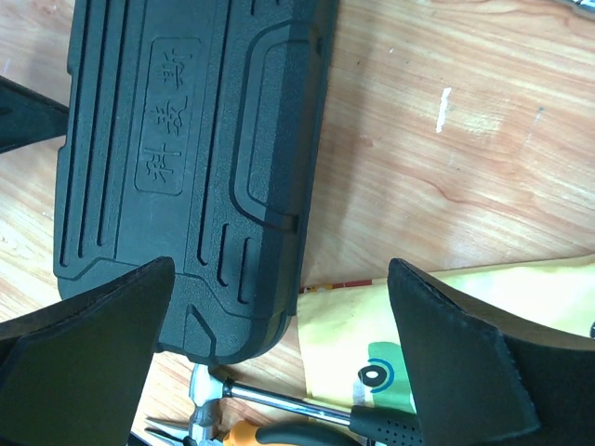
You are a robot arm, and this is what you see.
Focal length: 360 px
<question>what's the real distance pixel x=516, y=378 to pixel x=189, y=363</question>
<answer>23.6 centimetres</answer>
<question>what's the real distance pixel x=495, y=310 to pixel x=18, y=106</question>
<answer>28.2 centimetres</answer>
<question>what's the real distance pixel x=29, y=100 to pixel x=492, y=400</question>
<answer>28.6 centimetres</answer>
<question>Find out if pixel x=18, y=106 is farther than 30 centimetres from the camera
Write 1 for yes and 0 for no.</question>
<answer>0</answer>
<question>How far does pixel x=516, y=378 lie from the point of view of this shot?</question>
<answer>6.5 centimetres</answer>
